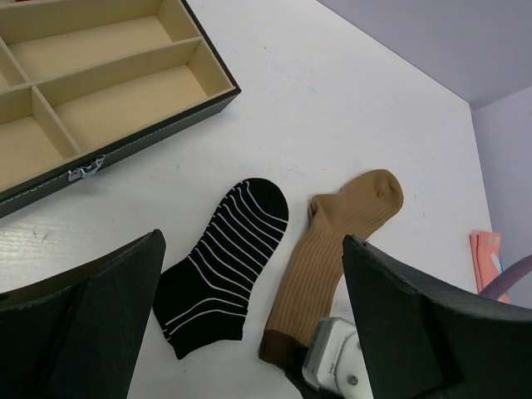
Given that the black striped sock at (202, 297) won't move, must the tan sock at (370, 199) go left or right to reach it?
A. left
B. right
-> A.
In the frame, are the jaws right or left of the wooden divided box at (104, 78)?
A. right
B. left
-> A.
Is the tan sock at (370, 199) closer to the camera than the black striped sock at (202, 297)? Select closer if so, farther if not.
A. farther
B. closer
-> A.
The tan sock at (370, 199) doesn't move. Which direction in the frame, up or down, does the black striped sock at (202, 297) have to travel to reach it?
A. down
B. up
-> B.
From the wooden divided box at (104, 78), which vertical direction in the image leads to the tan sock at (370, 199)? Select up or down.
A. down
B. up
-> A.
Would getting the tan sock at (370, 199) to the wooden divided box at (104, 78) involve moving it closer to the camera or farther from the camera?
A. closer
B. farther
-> A.
